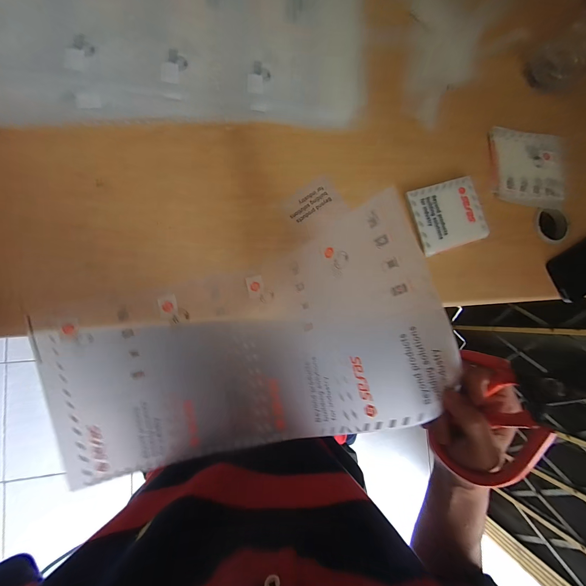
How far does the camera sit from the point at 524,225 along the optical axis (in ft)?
1.369

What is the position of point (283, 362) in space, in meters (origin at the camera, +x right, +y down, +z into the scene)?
(-0.011, 0.083, 0.307)

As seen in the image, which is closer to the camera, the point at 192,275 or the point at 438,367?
the point at 438,367

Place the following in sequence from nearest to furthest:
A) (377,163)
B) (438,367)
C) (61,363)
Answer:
(438,367) → (61,363) → (377,163)

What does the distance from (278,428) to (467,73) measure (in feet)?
1.951

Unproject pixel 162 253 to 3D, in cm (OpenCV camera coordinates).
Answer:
(-16.5, -4.9, 33.2)

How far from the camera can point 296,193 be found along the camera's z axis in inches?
14.41

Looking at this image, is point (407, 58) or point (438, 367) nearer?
point (438, 367)

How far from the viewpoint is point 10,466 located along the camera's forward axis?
903mm

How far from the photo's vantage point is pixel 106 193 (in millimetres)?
328

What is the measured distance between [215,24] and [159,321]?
0.412 meters

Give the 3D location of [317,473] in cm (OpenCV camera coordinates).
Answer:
(3.0, 22.0, 31.2)

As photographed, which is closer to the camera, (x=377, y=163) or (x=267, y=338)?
(x=267, y=338)

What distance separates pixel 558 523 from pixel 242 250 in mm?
1281

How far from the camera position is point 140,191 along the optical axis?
13.20 inches

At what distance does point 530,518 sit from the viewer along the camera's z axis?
88.1 centimetres

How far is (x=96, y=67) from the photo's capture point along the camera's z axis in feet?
1.095

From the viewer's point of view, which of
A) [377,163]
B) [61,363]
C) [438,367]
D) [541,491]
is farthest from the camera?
[541,491]

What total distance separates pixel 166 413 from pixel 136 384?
0.166 ft

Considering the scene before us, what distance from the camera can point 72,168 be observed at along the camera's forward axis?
32.4 centimetres

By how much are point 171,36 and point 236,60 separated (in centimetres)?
8.6

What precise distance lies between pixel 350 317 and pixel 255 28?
0.427 metres

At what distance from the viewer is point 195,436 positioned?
312 millimetres
